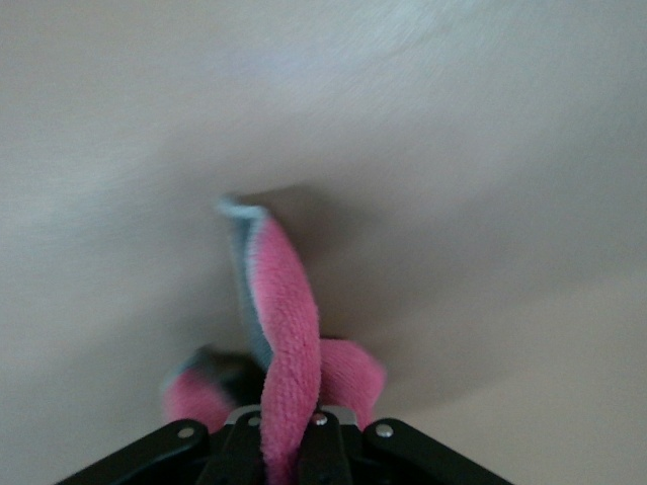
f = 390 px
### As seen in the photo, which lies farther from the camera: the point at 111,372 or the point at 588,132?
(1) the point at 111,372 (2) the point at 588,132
(1) the point at 111,372

